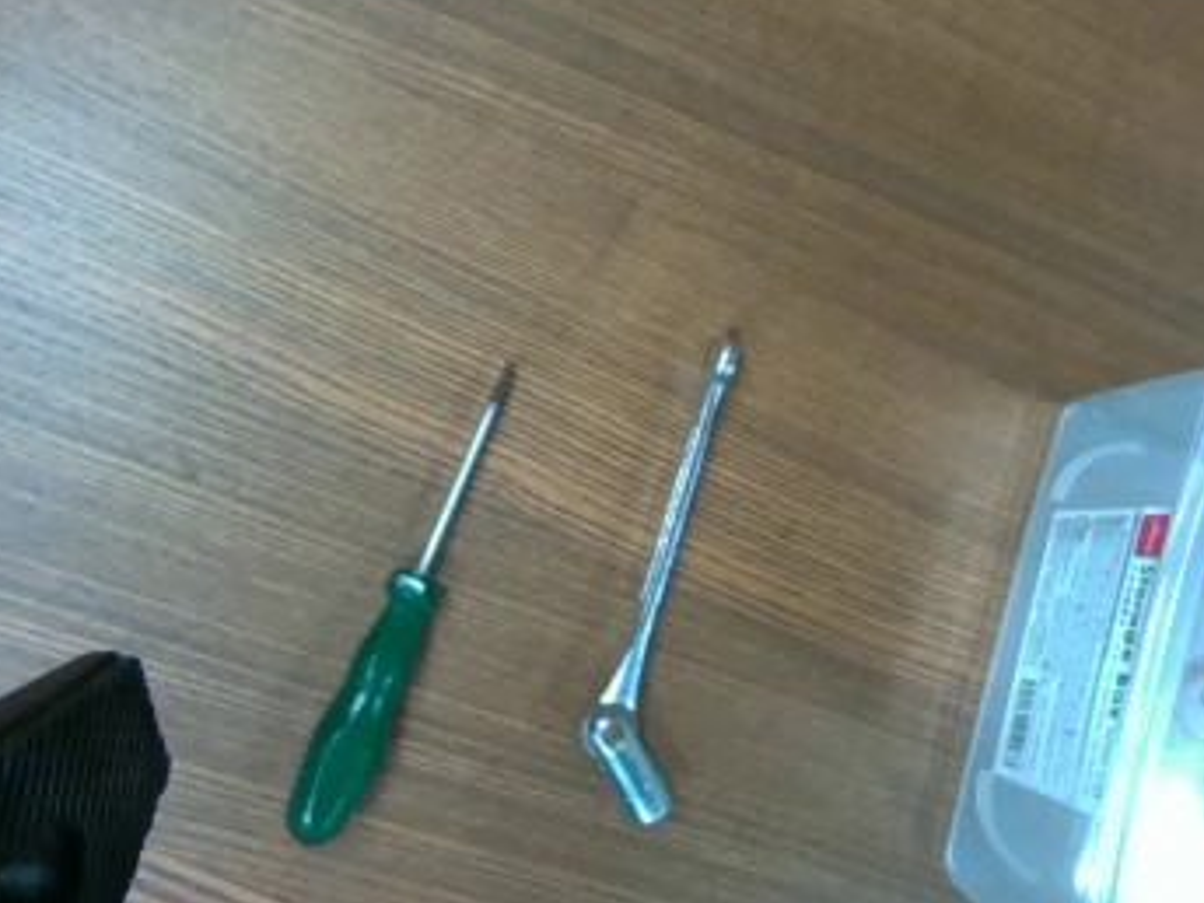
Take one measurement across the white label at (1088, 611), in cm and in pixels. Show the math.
Real size ≈ 7.9 cm
Edge pixels: (1045, 793), (1113, 511)
Apparent size = sqrt((1113 - 1045)^2 + (793 - 511)^2) = 290 px
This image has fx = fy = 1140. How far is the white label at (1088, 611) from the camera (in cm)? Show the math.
Distance from the camera = focal length * real size / apparent size = 1140 * 7.9 / 290 = 31.1 cm
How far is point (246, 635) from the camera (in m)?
0.31
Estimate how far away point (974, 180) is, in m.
0.39
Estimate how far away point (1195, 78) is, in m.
0.42
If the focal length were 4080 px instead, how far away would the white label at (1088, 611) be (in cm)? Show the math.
Distance from the camera = focal length * real size / apparent size = 4080 * 7.9 / 290 = 111.1 cm
